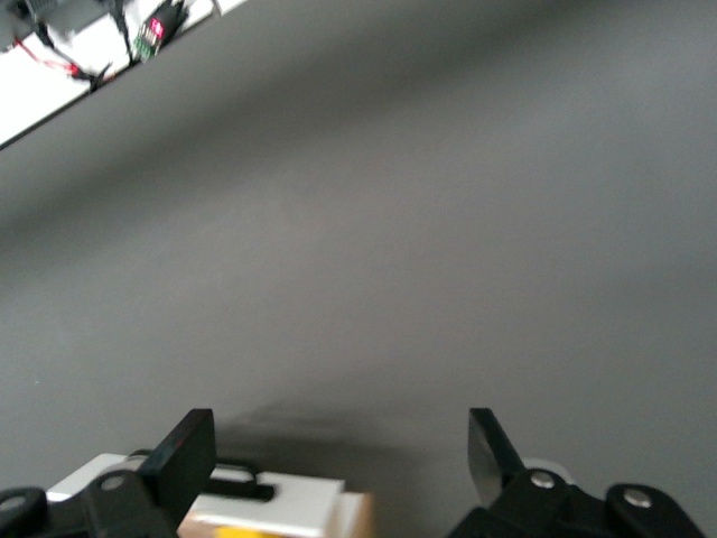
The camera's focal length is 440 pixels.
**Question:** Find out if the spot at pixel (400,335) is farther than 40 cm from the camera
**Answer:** yes

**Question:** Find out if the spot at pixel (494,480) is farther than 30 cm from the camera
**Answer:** no

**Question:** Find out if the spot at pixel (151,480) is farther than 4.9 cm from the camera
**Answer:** yes

